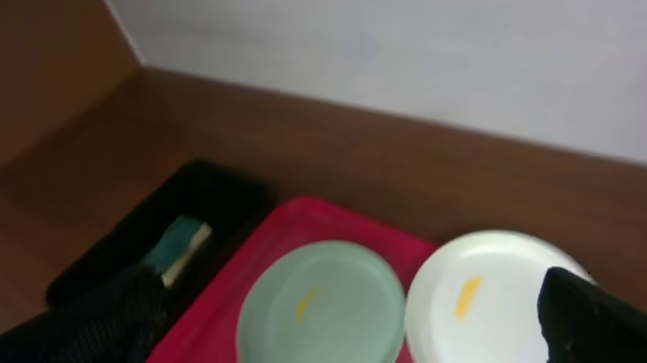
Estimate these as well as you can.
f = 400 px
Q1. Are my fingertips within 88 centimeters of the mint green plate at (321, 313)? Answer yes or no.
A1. yes

